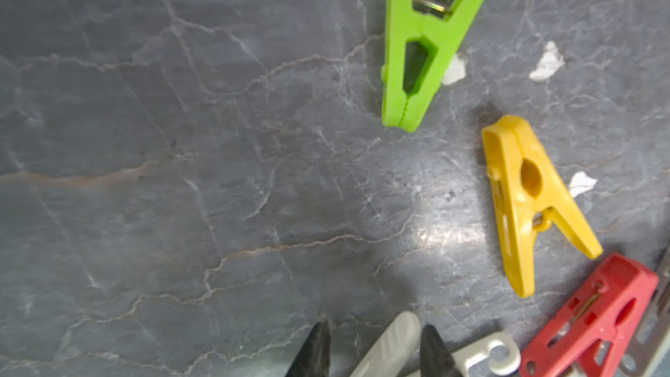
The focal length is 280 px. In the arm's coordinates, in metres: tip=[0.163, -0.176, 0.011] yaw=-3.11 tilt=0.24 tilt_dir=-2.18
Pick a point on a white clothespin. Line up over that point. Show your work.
White clothespin: at (381, 359)
Spot straight below the gripper: (369, 322)
Error right in the image ≈ 0.004 m
Error up in the image ≈ -0.009 m
Image right, in the arm's axes = (cos(yaw), sin(yaw)) = (cos(-3.11), sin(-3.11)) = (-1.000, -0.032)
Image up, in the arm's axes = (-sin(yaw), cos(yaw)) = (0.032, -1.000)
Move = error right × image right + error up × image up = 0.004 × (-1.000, -0.032) + (-0.009) × (0.032, -1.000) = (-0.004, 0.009) m
Goal = tip + move = (0.163, -0.176) + (-0.004, 0.009) = (0.159, -0.167) m
Length of the move = √((-0.004)² + 0.009²) = 0.010 m
Already lined up (within 0.02 m)? 0.010 < 0.02, so yes
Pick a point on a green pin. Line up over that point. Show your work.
Green pin: at (419, 39)
Spot straight below the gripper: (369, 322)
Error right in the image ≈ 0.012 m
Error up in the image ≈ 0.087 m
Image right, in the arm's axes = (cos(yaw), sin(yaw)) = (cos(-3.11), sin(-3.11)) = (-1.000, -0.032)
Image up, in the arm's axes = (-sin(yaw), cos(yaw)) = (0.032, -1.000)
Move = error right × image right + error up × image up = 0.012 × (-1.000, -0.032) + 0.087 × (0.032, -1.000) = (-0.009, -0.087) m
Goal = tip + move = (0.163, -0.176) + (-0.009, -0.087) = (0.154, -0.263) m
Length of the move = √((-0.009)² + (-0.087)²) = 0.087 m
Already lined up (within 0.02 m)? 0.087 ≥ 0.02, so no
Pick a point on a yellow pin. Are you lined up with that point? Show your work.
Yellow pin: at (525, 205)
Spot straight below the gripper: (369, 322)
Error right in the image ≈ 0.044 m
Error up in the image ≈ 0.045 m
Image right, in the arm's axes = (cos(yaw), sin(yaw)) = (cos(-3.11), sin(-3.11)) = (-1.000, -0.032)
Image up, in the arm's axes = (-sin(yaw), cos(yaw)) = (0.032, -1.000)
Move = error right × image right + error up × image up = 0.044 × (-1.000, -0.032) + 0.045 × (0.032, -1.000) = (-0.043, -0.046) m
Goal = tip + move = (0.163, -0.176) + (-0.043, -0.046) = (0.120, -0.222) m
Length of the move = √((-0.043)² + (-0.046)²) = 0.063 m
Lined up (within 0.02 m)? 0.063 ≥ 0.02, so no
